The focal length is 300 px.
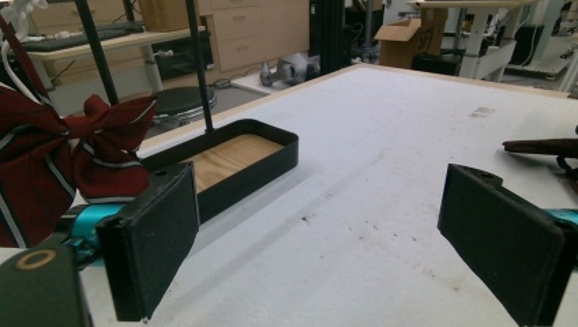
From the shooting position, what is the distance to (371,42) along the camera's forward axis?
11.704 feet

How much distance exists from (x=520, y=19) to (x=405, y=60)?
1.280m

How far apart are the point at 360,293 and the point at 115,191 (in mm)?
195

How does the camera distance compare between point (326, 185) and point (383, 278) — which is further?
point (326, 185)

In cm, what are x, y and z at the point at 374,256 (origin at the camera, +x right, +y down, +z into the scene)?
(6.2, 6.8, 21.3)

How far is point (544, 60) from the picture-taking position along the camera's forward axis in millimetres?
2927

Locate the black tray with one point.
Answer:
[273,146]

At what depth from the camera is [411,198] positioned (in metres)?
0.269

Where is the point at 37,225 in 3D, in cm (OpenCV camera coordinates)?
(-17.6, 4.5, 20.6)

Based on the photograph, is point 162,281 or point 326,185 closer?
point 162,281

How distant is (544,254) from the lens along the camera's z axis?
0.059 meters

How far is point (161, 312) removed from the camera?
0.597 feet

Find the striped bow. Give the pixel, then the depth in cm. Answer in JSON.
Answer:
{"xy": [48, 157], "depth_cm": 19.7}

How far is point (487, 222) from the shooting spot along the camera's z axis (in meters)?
0.076

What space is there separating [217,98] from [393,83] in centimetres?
205.6

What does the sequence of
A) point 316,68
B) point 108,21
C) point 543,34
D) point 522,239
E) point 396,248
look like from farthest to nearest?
point 543,34
point 316,68
point 108,21
point 396,248
point 522,239

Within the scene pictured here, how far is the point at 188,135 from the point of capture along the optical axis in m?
0.404

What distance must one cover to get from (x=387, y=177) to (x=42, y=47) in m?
1.357

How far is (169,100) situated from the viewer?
1230 millimetres
